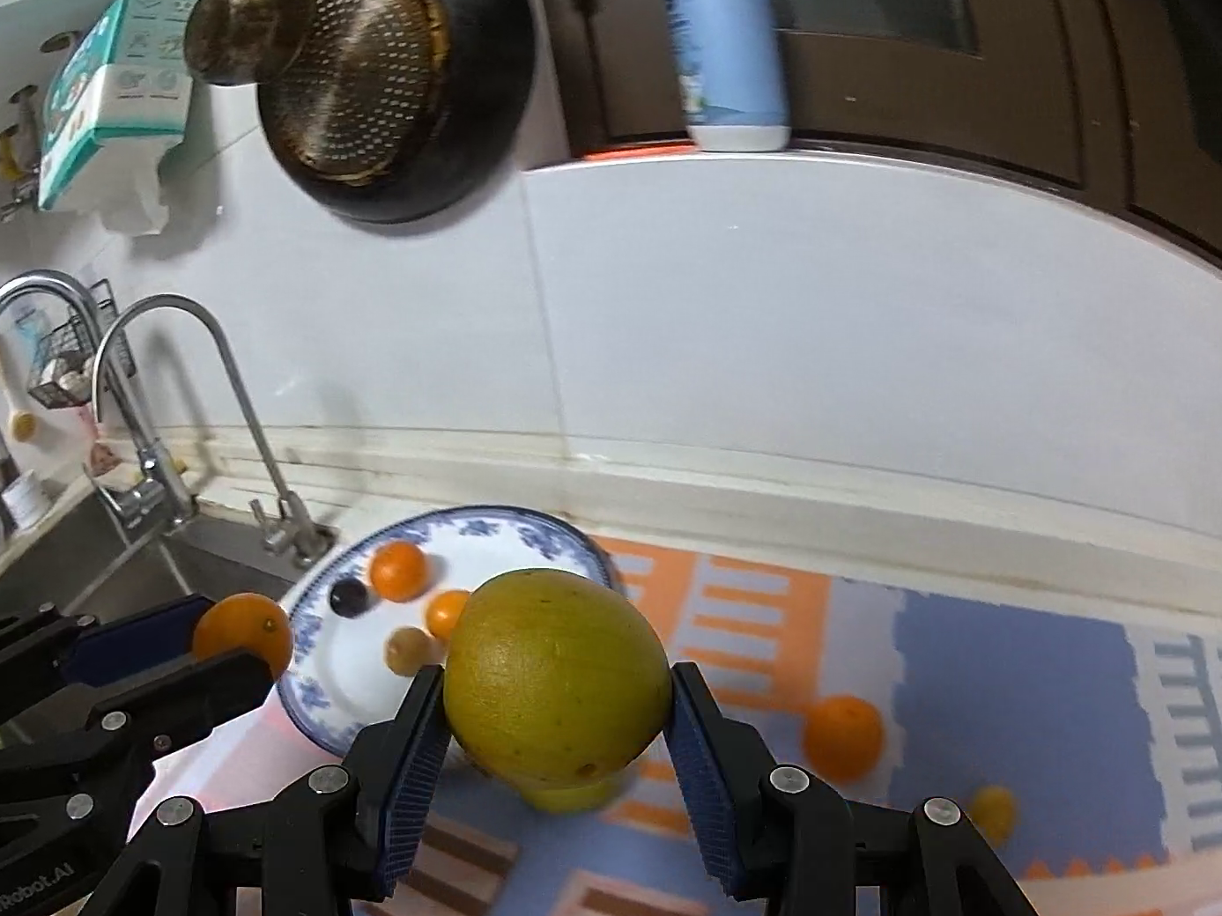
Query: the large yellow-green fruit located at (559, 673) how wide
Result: To fit around the large yellow-green fruit located at (559, 673), the fingers should spread 4.6 centimetres.
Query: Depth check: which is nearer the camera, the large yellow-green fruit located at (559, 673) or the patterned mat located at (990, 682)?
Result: In the comparison between the large yellow-green fruit located at (559, 673) and the patterned mat, the closer to the camera is the large yellow-green fruit.
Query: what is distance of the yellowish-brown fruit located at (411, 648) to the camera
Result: From where the picture was taken, the yellowish-brown fruit located at (411, 648) is about 28.8 centimetres away.
